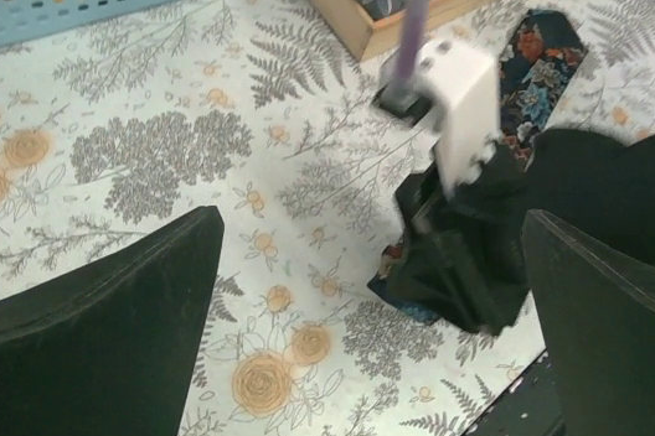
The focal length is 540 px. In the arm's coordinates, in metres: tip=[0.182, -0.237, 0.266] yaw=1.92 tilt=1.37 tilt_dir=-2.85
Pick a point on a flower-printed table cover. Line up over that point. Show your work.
Flower-printed table cover: pixel (41, 146)
Where the gripper would land: (275, 349)
Gap right in the image: about -0.182 m
Gap up in the image: about 0.132 m
Image right, in the arm's axes = (cos(yaw), sin(yaw)) = (cos(1.92), sin(1.92)) = (-0.342, 0.940)
Image up, in the arm's axes = (-sin(yaw), cos(yaw)) = (-0.940, -0.342)
Move = gap right * image right + gap up * image up = -0.182 * (-0.342, 0.940) + 0.132 * (-0.940, -0.342) = (-0.062, -0.216) m
Goal = tip + move = (0.182, -0.237) + (-0.062, -0.216) = (0.120, -0.453) m
Distance to move = sqrt((-0.062)^2 + (-0.216)^2) = 0.225 m
Lined up before the move (within 0.02 m)? 0.225 >= 0.02, so no
